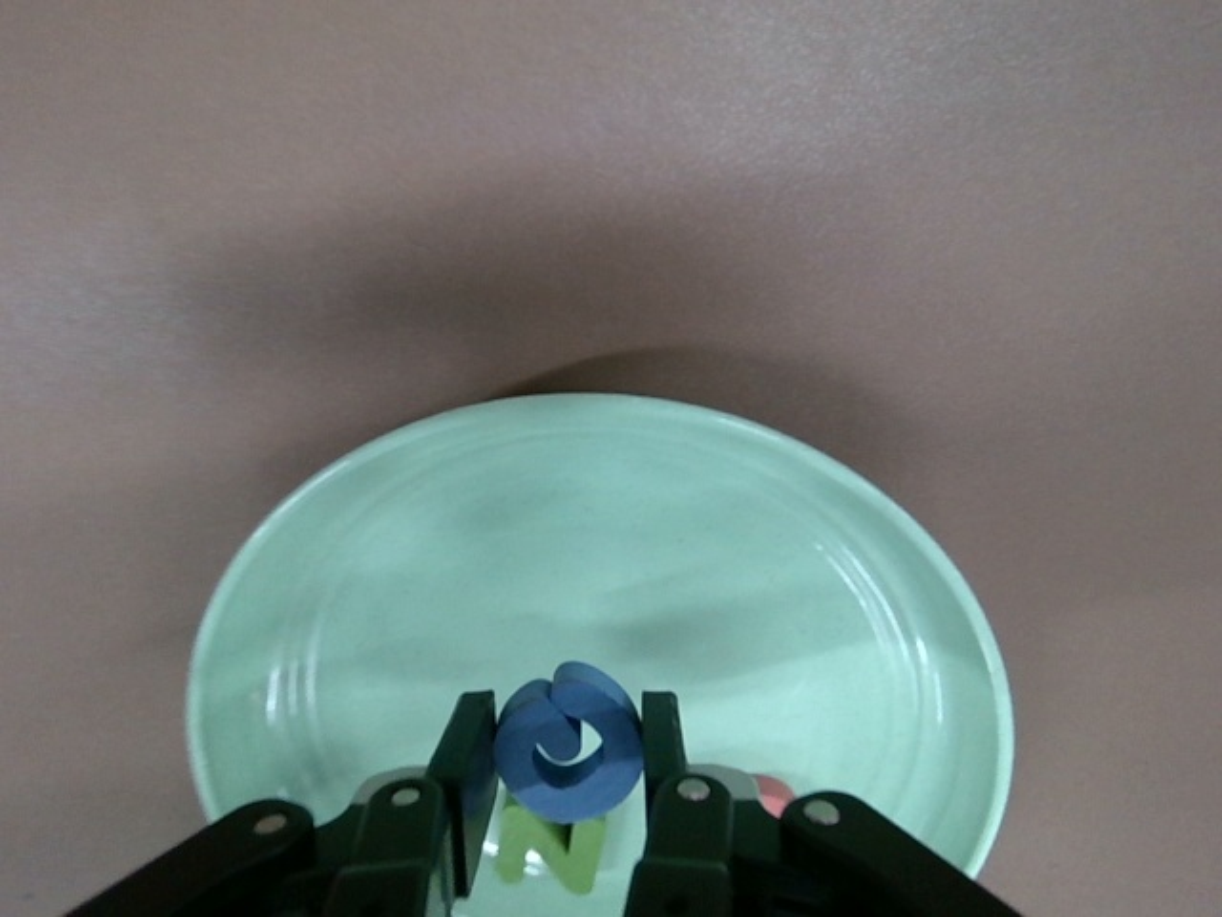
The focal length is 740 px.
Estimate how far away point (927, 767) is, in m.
0.186
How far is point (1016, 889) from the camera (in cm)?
21.9
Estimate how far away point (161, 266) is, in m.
0.166
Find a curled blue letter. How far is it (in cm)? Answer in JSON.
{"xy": [566, 742], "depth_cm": 14.5}
